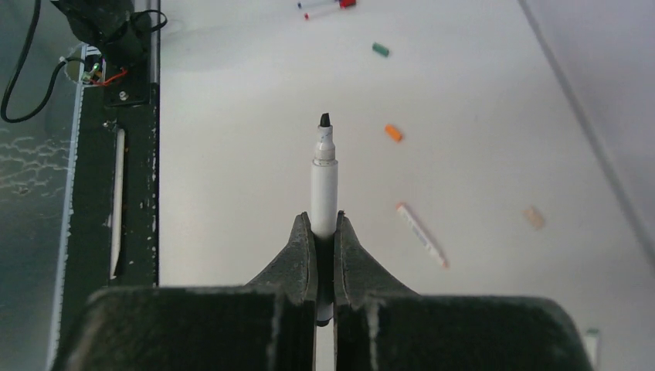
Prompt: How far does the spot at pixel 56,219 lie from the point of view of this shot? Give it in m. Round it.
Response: 0.47

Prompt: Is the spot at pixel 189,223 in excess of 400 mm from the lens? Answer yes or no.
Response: Yes

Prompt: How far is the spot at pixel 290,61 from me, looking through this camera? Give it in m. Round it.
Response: 0.59

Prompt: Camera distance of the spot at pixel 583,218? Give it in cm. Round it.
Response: 51

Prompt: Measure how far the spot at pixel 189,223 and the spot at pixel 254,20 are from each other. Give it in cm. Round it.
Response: 40

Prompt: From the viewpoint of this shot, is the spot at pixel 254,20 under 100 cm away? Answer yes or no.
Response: Yes

